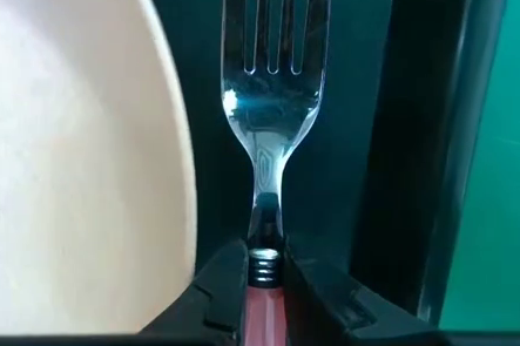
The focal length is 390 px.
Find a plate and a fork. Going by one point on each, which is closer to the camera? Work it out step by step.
Plate: at (31, 192), depth: about 13.4 cm
Fork: at (274, 81), depth: about 10.0 cm
Comparison: 10.0 < 13.4
Answer: fork
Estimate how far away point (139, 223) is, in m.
0.13
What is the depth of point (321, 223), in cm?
12.4
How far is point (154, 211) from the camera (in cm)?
12.8
